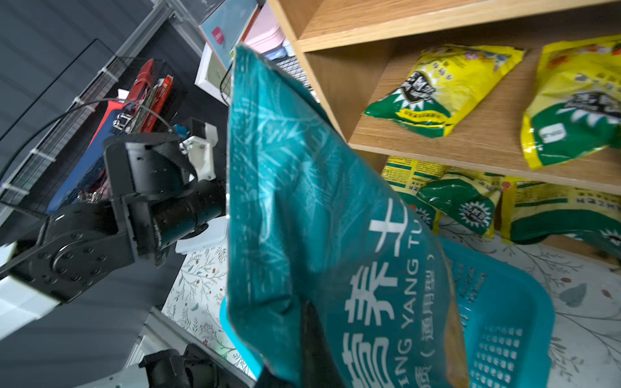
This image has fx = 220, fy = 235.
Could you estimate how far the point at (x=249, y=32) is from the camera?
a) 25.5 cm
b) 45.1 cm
b
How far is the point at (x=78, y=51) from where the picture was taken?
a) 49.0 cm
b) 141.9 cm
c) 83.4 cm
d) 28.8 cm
a
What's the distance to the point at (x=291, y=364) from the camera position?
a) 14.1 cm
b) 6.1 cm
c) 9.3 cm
b
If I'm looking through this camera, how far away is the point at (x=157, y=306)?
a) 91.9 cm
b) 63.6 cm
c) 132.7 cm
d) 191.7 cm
b
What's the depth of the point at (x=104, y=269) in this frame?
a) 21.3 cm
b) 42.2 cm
a
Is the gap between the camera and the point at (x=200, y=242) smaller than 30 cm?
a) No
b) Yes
a
